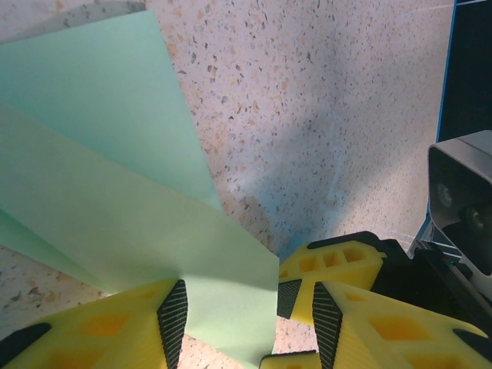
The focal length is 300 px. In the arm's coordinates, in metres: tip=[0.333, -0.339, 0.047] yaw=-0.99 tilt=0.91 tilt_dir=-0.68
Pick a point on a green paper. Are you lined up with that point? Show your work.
Green paper: at (132, 231)
Going straight down, the gripper lands at: (192, 266)
Offset right in the picture: about -0.021 m
Offset up in the picture: about 0.020 m
Picture right, in the arm's axes = (cos(yaw), sin(yaw)) = (cos(-0.99), sin(-0.99)) = (0.549, -0.836)
Picture up, in the arm's axes = (-sin(yaw), cos(yaw)) = (0.836, 0.549)
Move = offset right * picture right + offset up * picture up = -0.021 * (0.549, -0.836) + 0.020 * (0.836, 0.549) = (0.005, 0.029) m
Target = tip + move = (0.333, -0.339) + (0.005, 0.029) = (0.338, -0.310) m
Distance to move = sqrt(0.005^2 + 0.029^2) = 0.029 m
Lined up (within 0.02 m)? 0.029 >= 0.02, so no
